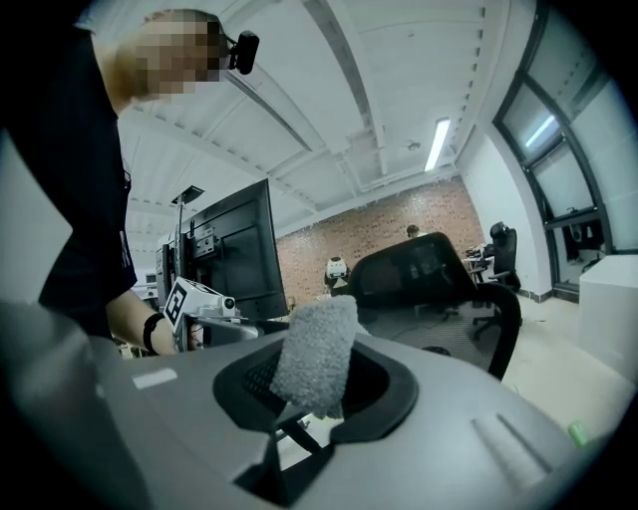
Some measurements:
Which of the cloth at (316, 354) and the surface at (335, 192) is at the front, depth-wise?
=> the cloth at (316, 354)
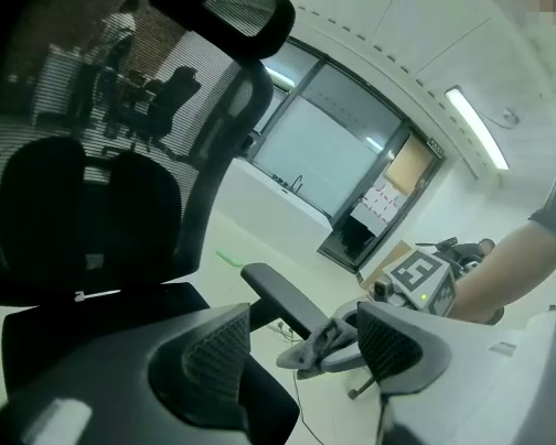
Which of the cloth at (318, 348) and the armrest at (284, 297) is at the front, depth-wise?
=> the cloth
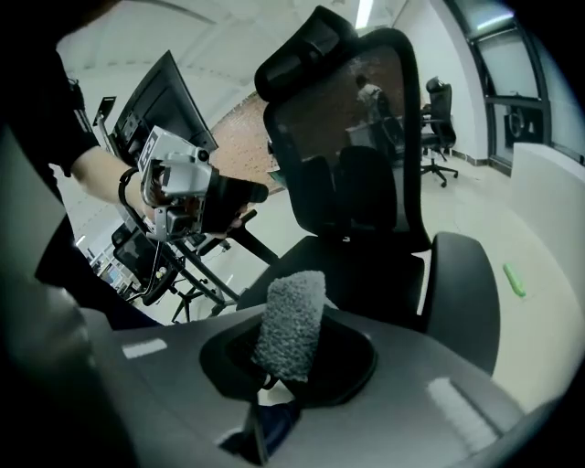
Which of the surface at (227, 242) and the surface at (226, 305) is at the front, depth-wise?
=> the surface at (226, 305)
